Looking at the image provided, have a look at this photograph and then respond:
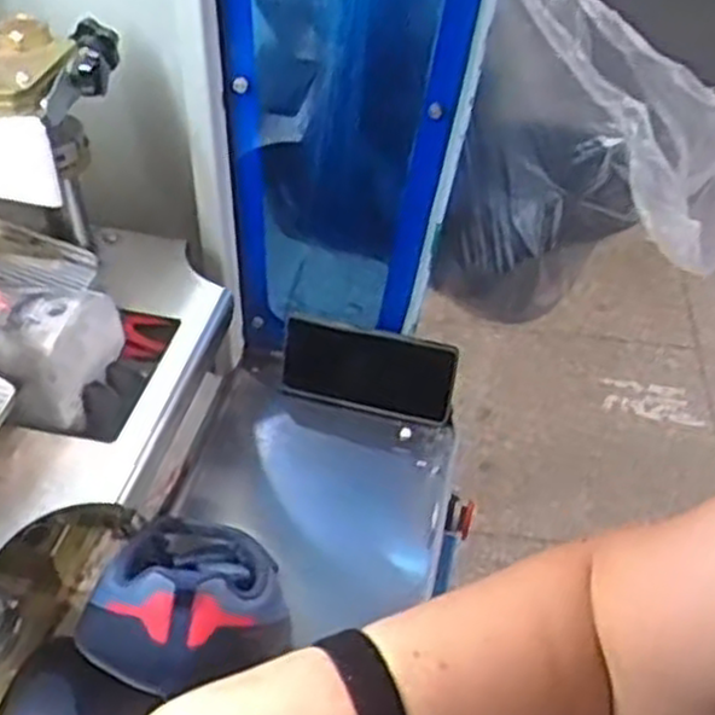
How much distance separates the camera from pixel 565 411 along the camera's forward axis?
76.77 inches

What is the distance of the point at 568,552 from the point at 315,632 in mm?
802

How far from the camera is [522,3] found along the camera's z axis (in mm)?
621

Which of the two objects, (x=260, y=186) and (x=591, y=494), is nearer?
(x=260, y=186)

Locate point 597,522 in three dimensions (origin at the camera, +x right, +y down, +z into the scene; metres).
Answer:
(0.477, 0.328, 1.780)

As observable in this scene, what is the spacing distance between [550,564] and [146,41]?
53.0 cm

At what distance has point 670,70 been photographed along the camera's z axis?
2.160ft

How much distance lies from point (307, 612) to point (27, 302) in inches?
26.78

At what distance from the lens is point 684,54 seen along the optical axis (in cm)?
213.2

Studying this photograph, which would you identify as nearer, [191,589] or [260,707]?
[260,707]

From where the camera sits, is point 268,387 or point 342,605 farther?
point 342,605

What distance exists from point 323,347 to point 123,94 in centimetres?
28.1

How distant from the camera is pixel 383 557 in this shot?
110.2cm

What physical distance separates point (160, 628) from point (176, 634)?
0.034ft

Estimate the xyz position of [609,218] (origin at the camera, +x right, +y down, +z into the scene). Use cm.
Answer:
(20.3, -11.2, 72.2)

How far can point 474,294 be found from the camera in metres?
0.810

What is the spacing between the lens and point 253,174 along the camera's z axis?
0.807 metres

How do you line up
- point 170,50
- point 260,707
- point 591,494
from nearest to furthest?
1. point 260,707
2. point 170,50
3. point 591,494

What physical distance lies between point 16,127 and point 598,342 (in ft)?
5.627

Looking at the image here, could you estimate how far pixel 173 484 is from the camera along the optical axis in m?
0.781

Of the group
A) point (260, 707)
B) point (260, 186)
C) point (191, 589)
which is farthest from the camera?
point (260, 186)

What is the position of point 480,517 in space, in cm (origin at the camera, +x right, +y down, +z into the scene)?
(23.6, 30.8, 172.5)

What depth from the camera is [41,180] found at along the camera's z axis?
59.3 centimetres
